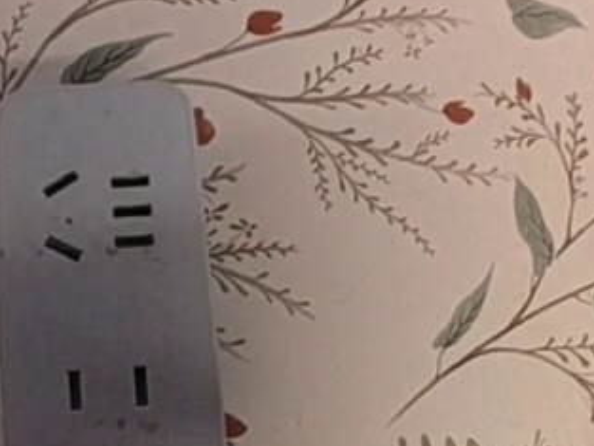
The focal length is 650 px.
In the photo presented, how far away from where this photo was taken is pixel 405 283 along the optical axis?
0.17 m

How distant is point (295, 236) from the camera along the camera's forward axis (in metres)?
0.16

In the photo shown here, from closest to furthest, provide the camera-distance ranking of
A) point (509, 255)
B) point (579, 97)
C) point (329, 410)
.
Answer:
point (329, 410) < point (509, 255) < point (579, 97)

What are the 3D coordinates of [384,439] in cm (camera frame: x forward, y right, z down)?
(15.5, 2.3, 5.3)

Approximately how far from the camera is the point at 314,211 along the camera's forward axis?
0.545 feet

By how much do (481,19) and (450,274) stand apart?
8.5 cm

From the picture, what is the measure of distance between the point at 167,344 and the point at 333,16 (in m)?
0.11

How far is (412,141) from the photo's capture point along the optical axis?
179 millimetres

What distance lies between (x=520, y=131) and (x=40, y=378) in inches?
5.95

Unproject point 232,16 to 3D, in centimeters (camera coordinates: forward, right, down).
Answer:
(17.6, -1.7, -5.8)

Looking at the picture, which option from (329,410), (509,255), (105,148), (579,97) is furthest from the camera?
(579,97)

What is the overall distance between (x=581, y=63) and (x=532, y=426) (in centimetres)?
11.9

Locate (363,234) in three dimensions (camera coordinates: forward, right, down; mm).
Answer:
(168, 17, 3)

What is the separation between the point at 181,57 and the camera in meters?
0.17

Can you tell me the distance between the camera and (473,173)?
0.18m

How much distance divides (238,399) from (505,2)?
0.15 m

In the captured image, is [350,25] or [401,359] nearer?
[401,359]

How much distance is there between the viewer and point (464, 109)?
0.19 meters

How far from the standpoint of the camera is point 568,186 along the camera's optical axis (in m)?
0.19

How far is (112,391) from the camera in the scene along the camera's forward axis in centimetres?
11.6

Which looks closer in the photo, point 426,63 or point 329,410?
point 329,410

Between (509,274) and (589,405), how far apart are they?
46 mm
